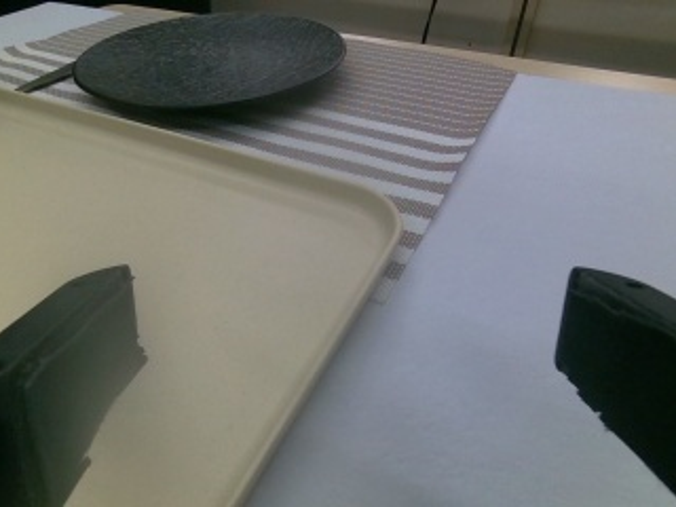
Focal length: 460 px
Tell me how far into the scene the tray at pixel column 68, row 212 sits, measured from the camera.
(A) 118 millimetres
(B) 63 millimetres
(C) 223 millimetres
(D) 421 millimetres
Answer:
C
Tell me how far into the scene the white table at pixel column 596, row 191 sits, measured from the camera.
(A) 254 millimetres
(B) 477 millimetres
Answer:
A
Does the point at column 252, row 453 appear closer to the camera than the point at column 273, row 87 in this picture?
(A) No
(B) Yes
Answer:
B
